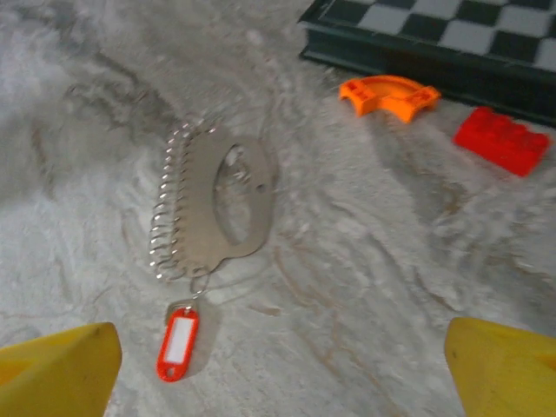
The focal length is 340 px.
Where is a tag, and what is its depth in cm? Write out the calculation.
Pixel: (175, 356)
Edge pixels: (163, 340), (192, 348)
Size in pixels = √((192 − 163)² + (348 − 340)²) = 30 px
True size ≈ 2.2 cm
Depth = focal length × true size / size in pixels = 340 × 2.2 / 30 = 24.9 cm
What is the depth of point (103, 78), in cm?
39.0
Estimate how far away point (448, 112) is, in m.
0.32
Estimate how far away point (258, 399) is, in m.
0.21
